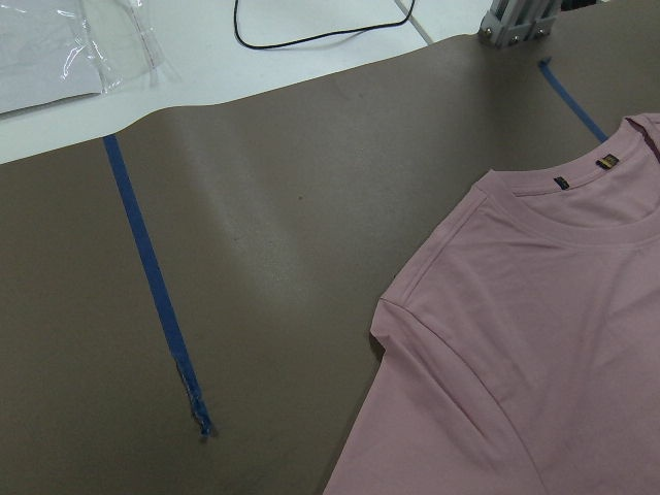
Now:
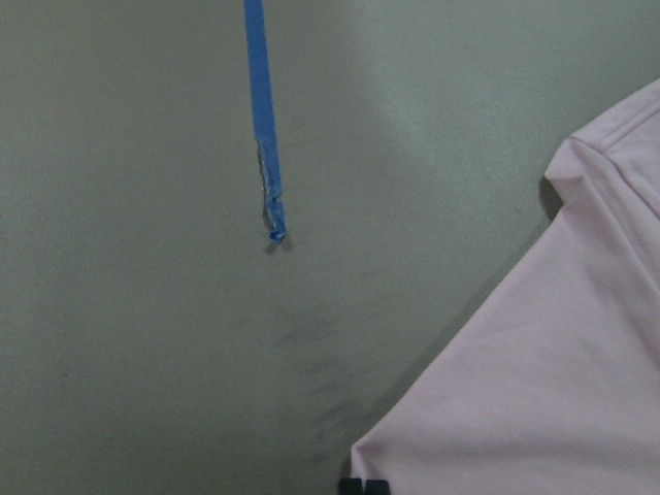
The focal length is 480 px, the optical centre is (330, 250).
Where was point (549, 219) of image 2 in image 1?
[378, 362]
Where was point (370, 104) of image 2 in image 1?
[247, 306]
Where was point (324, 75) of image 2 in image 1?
[210, 290]
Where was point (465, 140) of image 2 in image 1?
[316, 317]
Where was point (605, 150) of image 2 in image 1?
[404, 303]
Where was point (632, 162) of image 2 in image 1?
[422, 306]
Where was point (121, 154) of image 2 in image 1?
[75, 396]
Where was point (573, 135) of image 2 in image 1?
[383, 297]
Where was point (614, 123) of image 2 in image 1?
[407, 279]
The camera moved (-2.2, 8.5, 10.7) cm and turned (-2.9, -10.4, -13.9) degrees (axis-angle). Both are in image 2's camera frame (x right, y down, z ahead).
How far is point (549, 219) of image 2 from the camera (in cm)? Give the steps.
Match in image 1: (378, 362)
Lens distortion: small
With the camera's turn undone = (378, 362) rotated by (2.9, 10.4, 13.9) degrees = (440, 359)
Parallax in y = 359 − 219 = 140 px
Pixels from centre = 359 − 250 = 109 px
Depth = (focal length × move down − pixels from centre × move ahead) / parallax = (480 × 8.5 − 109 × 10.7) / 140 = (4080 − 1166.3) / 140 = 2913.7 / 140 = 20.8 cm
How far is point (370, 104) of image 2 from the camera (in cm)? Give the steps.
Match in image 1: (247, 306)
Lens distortion: small
With the camera's turn undone = (247, 306) rotated by (2.9, 10.4, 13.9) degrees = (326, 270)
Parallax in y = 270 − 104 = 166 px
Pixels from centre = 270 − 250 = 20 px
Depth = (focal length × move down − pixels from centre × move ahead) / parallax = (480 × 8.5 − 20 × 10.7) / 166 = (4080 − 214) / 166 = 3866 / 166 = 23.3 cm
